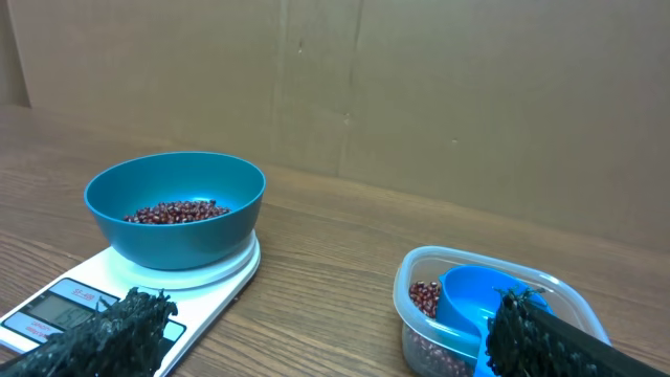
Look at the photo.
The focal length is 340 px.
Relative to the gripper, the blue bowl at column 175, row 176 is on the left.
Along the tool axis, the blue bowl sits beyond the tool tip by 30 centimetres.
The approach-axis offset between the TCP and the scoop at column 471, row 297 is 17 centimetres.
Horizontally, the scoop at column 471, row 297 is offset from the gripper to the right.
For alignment with the white scale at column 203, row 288, the direction of travel is left.
The white scale lies ahead of the gripper tips, along the gripper axis, by 18 centimetres.
